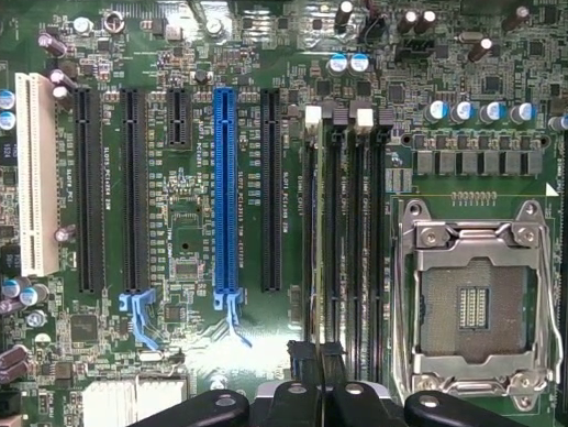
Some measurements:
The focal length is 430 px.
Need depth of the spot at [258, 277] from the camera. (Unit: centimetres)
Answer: 20.3
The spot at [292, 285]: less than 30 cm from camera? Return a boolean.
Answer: true
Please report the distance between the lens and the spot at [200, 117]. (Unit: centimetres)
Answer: 20.0
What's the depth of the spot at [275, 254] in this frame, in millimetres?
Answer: 200
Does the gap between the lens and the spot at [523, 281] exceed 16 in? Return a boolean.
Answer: false
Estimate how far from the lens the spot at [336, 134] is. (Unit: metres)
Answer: 0.191
